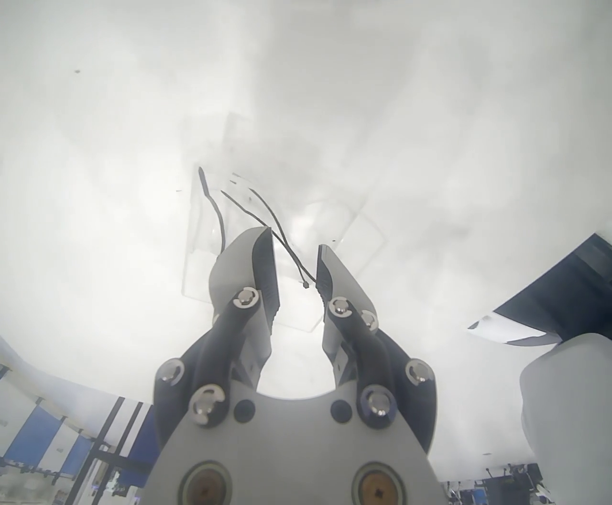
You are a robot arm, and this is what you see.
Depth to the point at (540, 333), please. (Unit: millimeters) about 672 mm
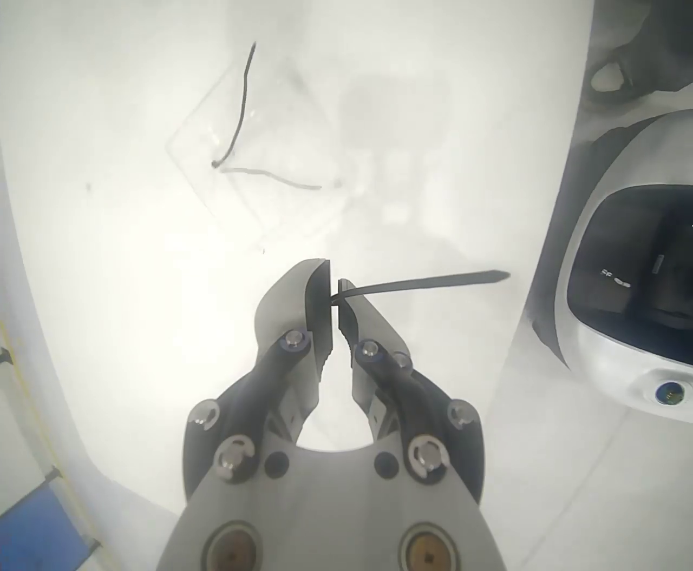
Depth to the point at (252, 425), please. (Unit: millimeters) about 67 mm
